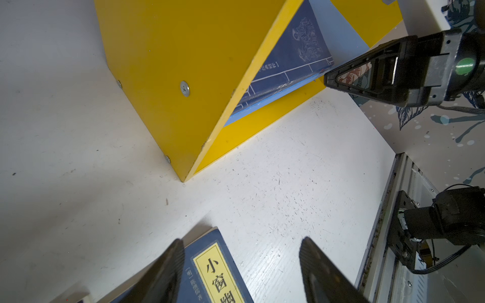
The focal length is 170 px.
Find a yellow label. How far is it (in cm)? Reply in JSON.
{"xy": [218, 279], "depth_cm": 19.4}
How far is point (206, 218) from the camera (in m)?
0.231
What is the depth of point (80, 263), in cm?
16.4
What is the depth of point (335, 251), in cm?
30.4
